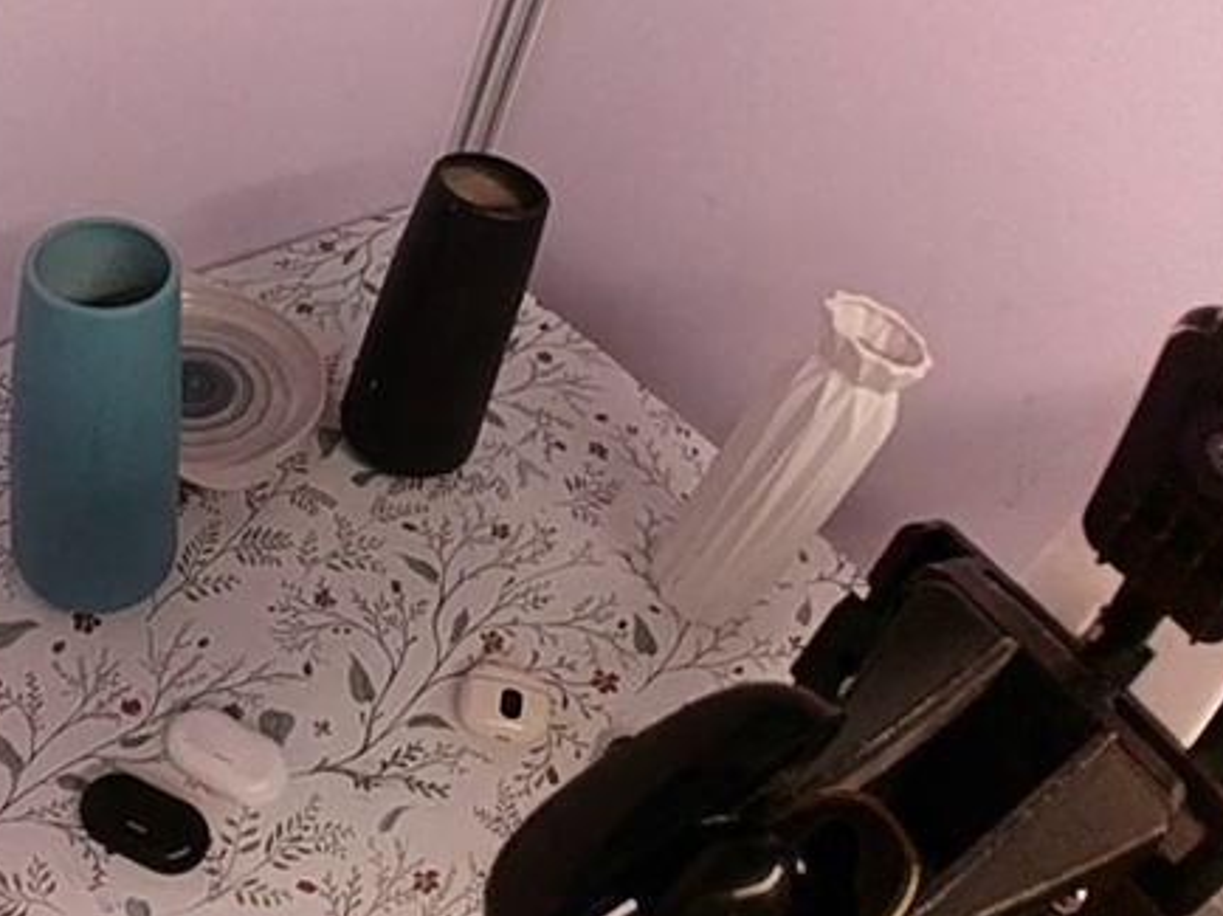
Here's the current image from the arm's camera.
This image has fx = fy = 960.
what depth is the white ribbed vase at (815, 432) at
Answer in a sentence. The camera's distance to the white ribbed vase at (815, 432) comes out to 52.2 cm.
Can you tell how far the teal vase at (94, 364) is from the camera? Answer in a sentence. Along the camera's viewing axis, the teal vase at (94, 364) is 38.4 cm out.
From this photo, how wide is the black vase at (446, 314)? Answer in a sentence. In reality, the black vase at (446, 314) is 8.3 cm wide.
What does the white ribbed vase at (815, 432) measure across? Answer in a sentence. Side to side, the width of the white ribbed vase at (815, 432) is about 7.7 cm.
